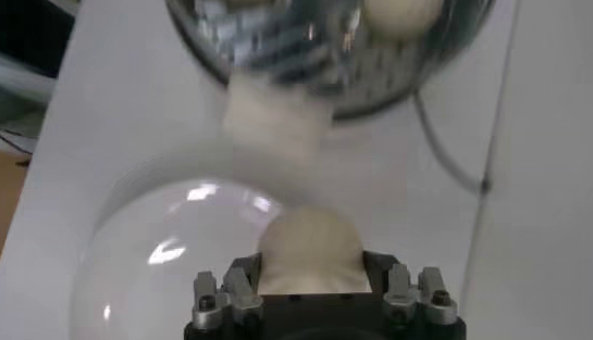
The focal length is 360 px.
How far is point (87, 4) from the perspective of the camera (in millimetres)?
477

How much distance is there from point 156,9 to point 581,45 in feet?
1.754

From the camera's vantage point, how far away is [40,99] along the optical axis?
1.003 meters

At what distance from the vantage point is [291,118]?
288 millimetres

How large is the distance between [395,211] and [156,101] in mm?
351

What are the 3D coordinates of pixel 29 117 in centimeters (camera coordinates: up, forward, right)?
(15.2, 106.7, -78.1)

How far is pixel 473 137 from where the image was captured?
51.4 cm

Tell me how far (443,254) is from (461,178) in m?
0.111

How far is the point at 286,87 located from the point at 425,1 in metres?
0.143

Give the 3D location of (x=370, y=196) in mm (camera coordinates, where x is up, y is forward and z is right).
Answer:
(-36, 488, 101)

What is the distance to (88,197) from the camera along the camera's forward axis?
1.480ft

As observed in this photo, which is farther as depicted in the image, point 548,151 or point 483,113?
point 483,113

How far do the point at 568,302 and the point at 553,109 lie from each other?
0.764ft

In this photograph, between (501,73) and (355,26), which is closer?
(355,26)

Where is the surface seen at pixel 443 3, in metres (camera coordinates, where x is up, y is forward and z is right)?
(0.149, 0.323, 0.132)

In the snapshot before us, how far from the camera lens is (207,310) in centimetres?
14.7

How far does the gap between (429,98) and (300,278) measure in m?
0.384

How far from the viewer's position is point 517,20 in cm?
54.1

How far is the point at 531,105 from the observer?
1.568ft

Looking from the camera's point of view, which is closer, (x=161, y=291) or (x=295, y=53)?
(x=295, y=53)

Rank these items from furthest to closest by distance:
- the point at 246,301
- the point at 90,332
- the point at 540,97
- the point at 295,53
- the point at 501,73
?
the point at 501,73
the point at 540,97
the point at 90,332
the point at 295,53
the point at 246,301

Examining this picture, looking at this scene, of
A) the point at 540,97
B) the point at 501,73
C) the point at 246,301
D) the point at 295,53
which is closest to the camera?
the point at 246,301

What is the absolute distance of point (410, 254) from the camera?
19.06 inches
